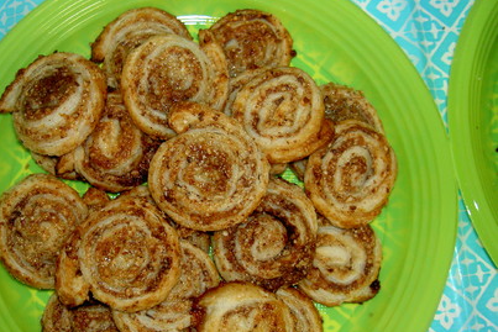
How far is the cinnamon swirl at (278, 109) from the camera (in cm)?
35.4
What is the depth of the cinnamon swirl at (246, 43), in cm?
37.4
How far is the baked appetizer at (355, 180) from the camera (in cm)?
36.1
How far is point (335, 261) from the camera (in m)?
0.350
